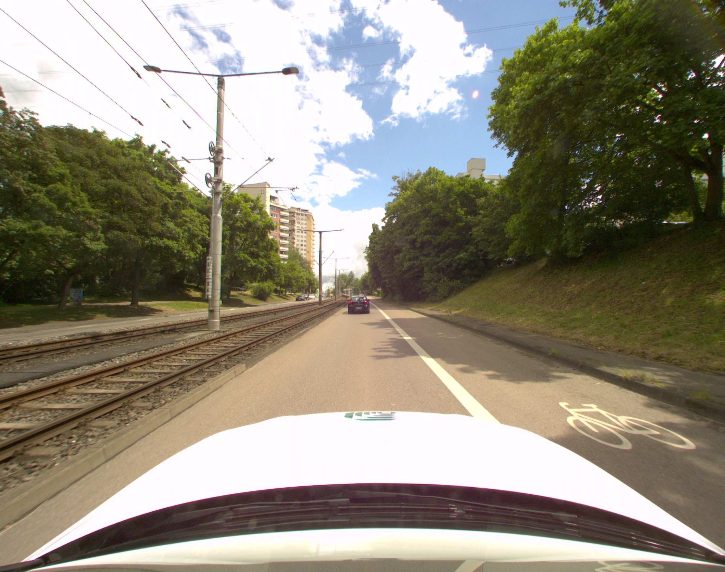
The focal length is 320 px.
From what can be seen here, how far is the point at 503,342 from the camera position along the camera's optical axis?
9372mm

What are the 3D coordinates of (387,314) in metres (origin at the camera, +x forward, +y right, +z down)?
(23.56, 1.90, 2.12)

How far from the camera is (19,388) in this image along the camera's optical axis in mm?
5241

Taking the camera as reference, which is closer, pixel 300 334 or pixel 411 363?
pixel 411 363

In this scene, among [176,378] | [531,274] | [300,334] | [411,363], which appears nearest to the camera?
[176,378]

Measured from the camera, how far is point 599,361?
5.93m

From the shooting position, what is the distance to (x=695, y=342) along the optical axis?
6.17 m

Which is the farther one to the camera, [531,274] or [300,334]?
[531,274]

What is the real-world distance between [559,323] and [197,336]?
12358 millimetres

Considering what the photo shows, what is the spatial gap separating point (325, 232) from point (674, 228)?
3533 centimetres

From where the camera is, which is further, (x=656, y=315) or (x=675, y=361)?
(x=656, y=315)

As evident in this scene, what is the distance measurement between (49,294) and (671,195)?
142ft

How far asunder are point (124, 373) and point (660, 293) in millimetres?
14014

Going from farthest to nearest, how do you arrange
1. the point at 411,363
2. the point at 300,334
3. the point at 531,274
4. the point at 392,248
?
the point at 392,248 → the point at 531,274 → the point at 300,334 → the point at 411,363

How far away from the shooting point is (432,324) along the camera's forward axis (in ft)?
51.1

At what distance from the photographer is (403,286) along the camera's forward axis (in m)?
48.1

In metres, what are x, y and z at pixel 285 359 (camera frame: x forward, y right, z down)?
(7.42, -1.82, 1.72)

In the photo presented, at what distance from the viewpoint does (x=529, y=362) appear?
22.2 feet

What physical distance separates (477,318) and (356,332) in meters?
7.27

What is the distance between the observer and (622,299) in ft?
33.7

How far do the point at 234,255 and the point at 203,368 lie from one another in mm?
34091

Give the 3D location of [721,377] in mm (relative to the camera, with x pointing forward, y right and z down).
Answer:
(4830, 5611, 1410)

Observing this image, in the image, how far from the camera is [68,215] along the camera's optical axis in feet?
50.0
